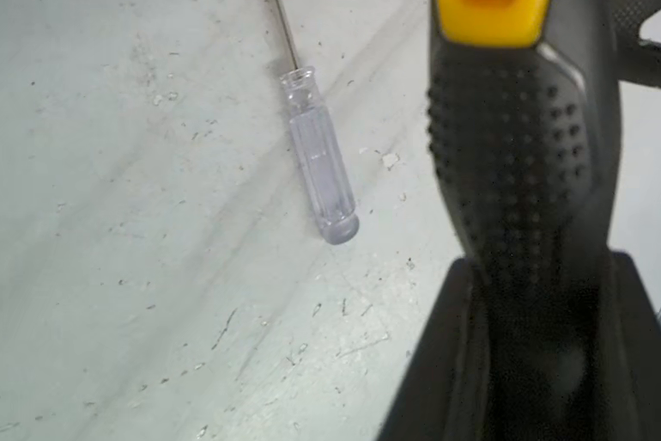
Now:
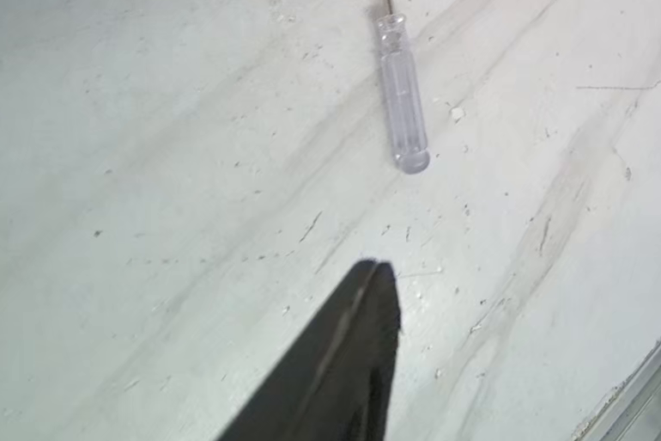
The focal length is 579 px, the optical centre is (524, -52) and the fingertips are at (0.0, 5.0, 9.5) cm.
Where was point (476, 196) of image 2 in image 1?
[420, 246]
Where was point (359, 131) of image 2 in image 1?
[273, 206]
